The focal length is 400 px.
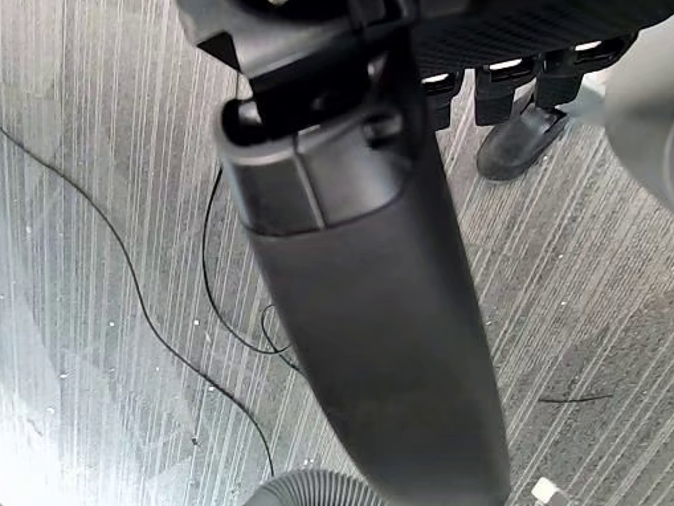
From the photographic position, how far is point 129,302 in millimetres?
882

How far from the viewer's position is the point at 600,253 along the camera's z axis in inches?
23.89

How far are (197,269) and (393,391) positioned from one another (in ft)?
2.606

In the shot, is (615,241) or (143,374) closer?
(615,241)

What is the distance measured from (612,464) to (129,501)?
1.160 m

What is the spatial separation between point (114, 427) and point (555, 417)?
101.4 centimetres

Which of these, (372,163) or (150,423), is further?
(150,423)

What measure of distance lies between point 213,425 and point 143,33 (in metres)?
0.822

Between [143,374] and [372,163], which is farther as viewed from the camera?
[143,374]

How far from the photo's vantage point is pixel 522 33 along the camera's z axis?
0.211 ft

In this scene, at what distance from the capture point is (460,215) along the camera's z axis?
2.095 ft

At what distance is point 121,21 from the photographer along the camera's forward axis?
67.9 cm

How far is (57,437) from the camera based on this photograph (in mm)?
1095

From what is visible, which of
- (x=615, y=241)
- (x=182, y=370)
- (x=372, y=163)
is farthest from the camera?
(x=182, y=370)

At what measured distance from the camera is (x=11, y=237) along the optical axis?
0.923 meters

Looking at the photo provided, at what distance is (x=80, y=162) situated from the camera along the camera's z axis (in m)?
0.801

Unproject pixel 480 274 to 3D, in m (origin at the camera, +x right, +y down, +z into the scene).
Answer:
(0.229, 0.035, 0.653)

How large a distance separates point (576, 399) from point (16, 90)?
3.940ft

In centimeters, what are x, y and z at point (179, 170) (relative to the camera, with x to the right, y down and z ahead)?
(-29.9, -15.7, 74.2)

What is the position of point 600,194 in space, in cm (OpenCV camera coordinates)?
(37.7, -8.5, 59.0)

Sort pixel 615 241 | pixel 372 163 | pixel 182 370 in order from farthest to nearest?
pixel 182 370
pixel 615 241
pixel 372 163

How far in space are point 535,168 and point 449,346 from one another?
2.055 ft

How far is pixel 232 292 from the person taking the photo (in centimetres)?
79.2
